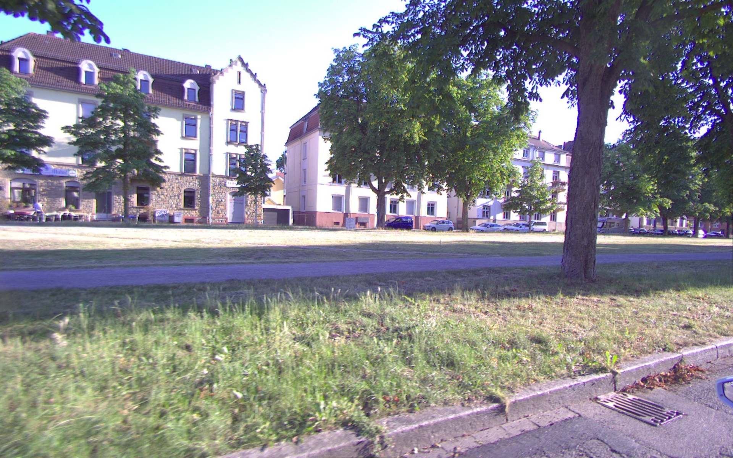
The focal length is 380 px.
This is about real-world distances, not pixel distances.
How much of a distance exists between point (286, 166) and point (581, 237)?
168 ft

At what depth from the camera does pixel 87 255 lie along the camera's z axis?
33.3 feet

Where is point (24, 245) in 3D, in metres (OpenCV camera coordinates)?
(-11.12, 0.41, 12.12)

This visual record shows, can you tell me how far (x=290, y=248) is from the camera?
1371 centimetres

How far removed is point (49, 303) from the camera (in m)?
5.04

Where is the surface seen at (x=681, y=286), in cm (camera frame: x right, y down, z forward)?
(664, 111, 800)

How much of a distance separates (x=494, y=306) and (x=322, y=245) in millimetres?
10230

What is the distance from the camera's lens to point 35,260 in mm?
8940

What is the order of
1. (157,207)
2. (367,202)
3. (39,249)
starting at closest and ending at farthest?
(39,249) → (157,207) → (367,202)

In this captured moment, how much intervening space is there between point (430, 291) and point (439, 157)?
1161 inches

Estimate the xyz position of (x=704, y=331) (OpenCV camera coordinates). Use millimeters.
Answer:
(4660, 1323, 5216)

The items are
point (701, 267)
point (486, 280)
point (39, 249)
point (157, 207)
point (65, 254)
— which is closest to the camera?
point (486, 280)

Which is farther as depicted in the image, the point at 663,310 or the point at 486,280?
the point at 486,280

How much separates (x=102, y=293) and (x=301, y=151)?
46.0 meters

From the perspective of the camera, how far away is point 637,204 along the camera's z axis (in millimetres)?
50276

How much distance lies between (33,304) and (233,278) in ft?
9.64

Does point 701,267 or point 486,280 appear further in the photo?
point 701,267

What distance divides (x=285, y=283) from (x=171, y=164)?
3680 centimetres

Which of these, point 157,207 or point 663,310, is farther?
point 157,207

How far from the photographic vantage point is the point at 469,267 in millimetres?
9558

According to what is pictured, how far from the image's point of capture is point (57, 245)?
1249 cm

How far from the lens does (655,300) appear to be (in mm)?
6883

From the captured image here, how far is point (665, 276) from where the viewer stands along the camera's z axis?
9323mm
